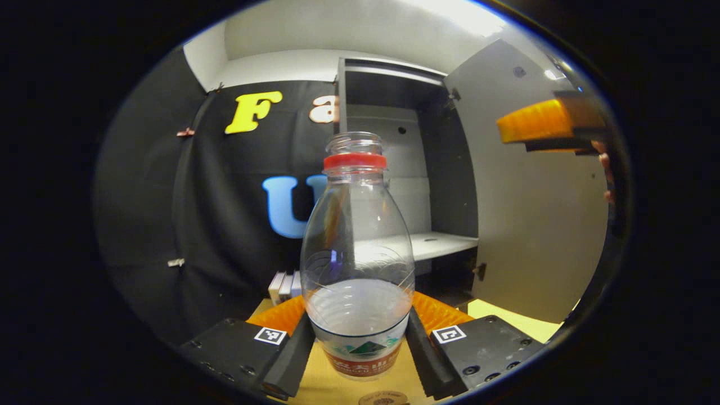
depth check: point column 222, row 191 vs point column 291, row 112, which is farther Answer: point column 291, row 112
How far from the camera would you say point column 215, row 214 is? Answer: 0.614 m
As seen in the photo, which lies farther from the camera: point column 481, row 126 or point column 439, row 157? Answer: point column 439, row 157
What is the depth value of point column 390, row 296? Answer: 0.083 m
